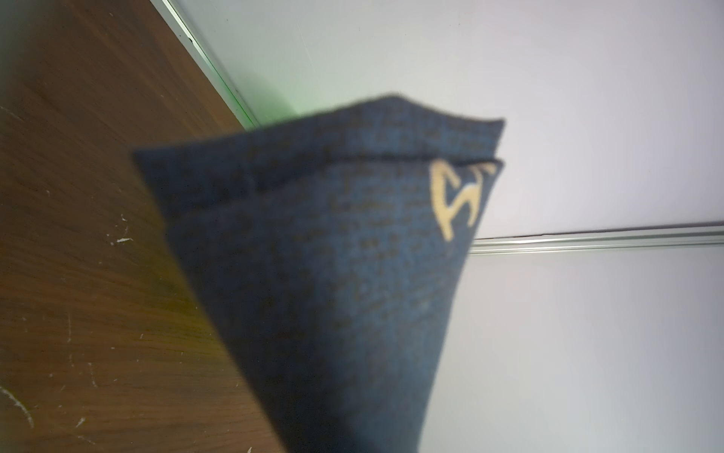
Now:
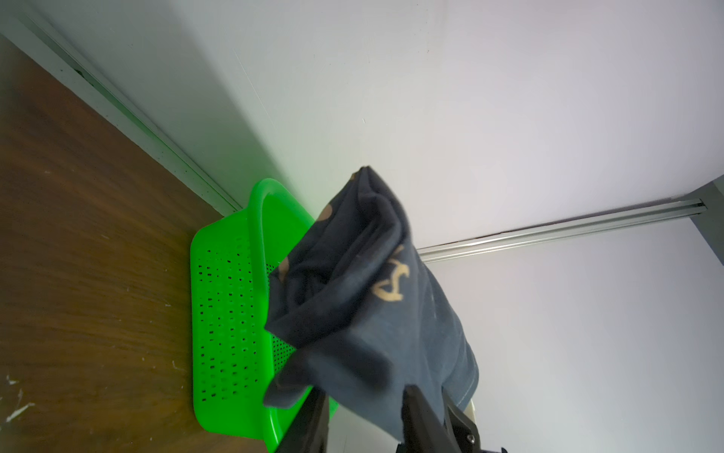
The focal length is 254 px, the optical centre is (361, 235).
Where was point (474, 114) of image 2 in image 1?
[508, 89]
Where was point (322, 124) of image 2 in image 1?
[362, 94]
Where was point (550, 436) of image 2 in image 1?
out of view
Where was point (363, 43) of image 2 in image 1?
[399, 15]
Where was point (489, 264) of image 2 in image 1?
[529, 266]
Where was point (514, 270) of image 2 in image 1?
[557, 276]
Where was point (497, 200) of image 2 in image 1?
[540, 192]
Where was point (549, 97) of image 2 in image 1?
[593, 72]
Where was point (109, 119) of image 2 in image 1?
[203, 73]
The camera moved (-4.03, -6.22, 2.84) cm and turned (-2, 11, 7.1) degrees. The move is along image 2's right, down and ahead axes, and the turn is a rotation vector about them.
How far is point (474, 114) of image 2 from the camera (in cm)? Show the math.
Same point in image 1: (508, 89)
Lens distortion: small, but non-square pixels can throw off triangulation
Depth by eye ≈ 31.3 cm
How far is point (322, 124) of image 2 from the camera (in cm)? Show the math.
Same point in image 1: (362, 94)
Lens distortion: small, but non-square pixels can throw off triangulation
Depth by eye ≈ 30.1 cm
